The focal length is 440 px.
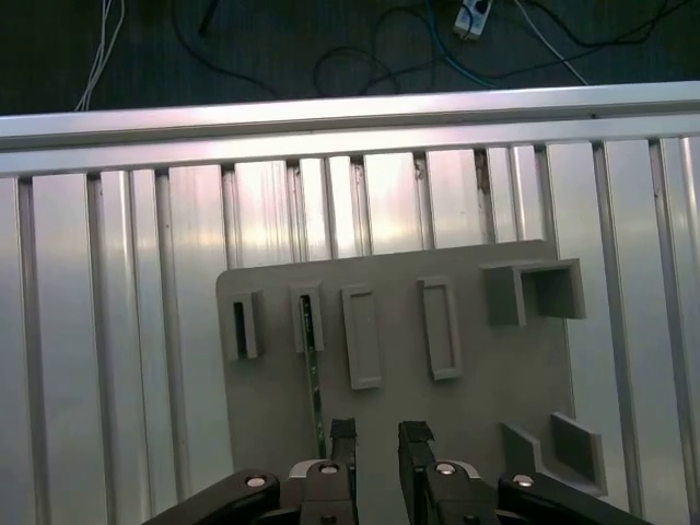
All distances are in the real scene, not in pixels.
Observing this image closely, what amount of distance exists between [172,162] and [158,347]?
11.2 cm

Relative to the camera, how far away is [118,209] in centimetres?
25.9

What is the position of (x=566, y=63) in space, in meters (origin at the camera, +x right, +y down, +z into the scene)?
(0.602, -0.567, 1.185)

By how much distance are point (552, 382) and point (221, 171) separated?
24.2 centimetres

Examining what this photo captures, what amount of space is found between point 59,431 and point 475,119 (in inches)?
12.53

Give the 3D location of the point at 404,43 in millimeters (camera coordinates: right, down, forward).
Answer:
(148, -597, 1139)

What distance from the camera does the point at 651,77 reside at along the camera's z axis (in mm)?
1207

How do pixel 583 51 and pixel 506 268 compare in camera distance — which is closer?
pixel 506 268

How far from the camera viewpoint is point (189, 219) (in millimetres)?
262

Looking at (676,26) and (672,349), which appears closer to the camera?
(672,349)

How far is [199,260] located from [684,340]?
1.026ft

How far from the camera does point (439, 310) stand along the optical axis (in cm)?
25.2

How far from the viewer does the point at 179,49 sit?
109.3 cm

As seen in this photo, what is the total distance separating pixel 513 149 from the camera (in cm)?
27.8

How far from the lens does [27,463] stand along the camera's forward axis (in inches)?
9.73

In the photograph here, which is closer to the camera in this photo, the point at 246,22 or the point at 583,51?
the point at 246,22

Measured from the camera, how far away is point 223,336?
0.254 metres
